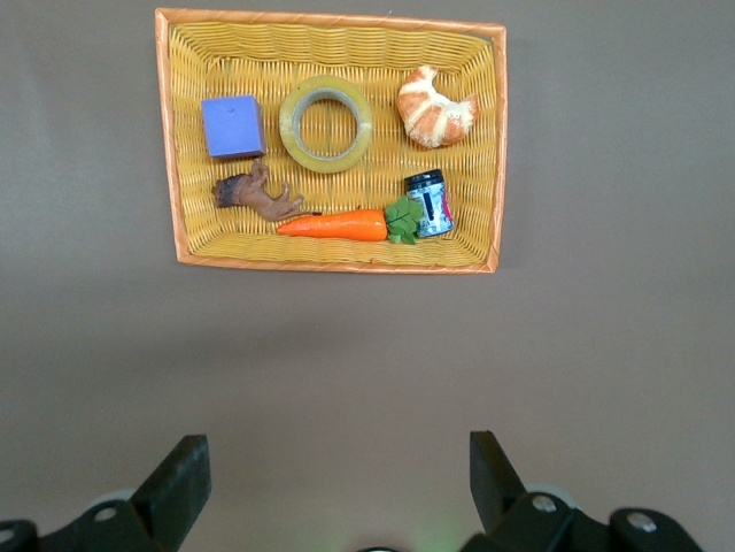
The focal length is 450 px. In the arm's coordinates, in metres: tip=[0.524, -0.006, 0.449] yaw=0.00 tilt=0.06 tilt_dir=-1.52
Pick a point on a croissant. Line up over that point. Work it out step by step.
Croissant: pixel (438, 121)
Spot straight below the gripper: (357, 270)
Error right in the image: about 0.098 m
Error up in the image: about 0.177 m
Image right, in the arm's axes = (cos(yaw), sin(yaw)) = (cos(0.00), sin(0.00)) = (1.000, 0.000)
Image up, in the arm's axes = (-sin(yaw), cos(yaw)) = (0.000, 1.000)
Move = error right * image right + error up * image up = 0.098 * (1.000, 0.000) + 0.177 * (0.000, 1.000) = (0.098, 0.177) m
Target = tip + move = (0.524, -0.006) + (0.098, 0.177) = (0.622, 0.171) m
Length of the move = sqrt(0.098^2 + 0.177^2) = 0.202 m
Lined up before the move (within 0.02 m)? 0.202 >= 0.02, so no
